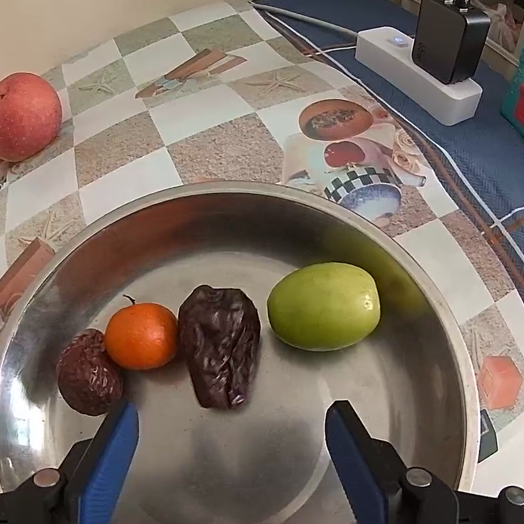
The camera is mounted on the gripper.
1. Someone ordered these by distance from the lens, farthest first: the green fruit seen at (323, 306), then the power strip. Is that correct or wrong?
wrong
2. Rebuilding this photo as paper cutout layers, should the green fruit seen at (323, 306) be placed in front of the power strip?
yes
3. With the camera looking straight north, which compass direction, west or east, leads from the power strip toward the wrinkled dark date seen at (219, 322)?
west
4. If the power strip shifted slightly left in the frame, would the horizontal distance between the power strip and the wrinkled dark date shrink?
yes
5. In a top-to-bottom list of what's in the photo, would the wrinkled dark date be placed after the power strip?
yes
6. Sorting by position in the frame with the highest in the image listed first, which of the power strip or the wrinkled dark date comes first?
the power strip
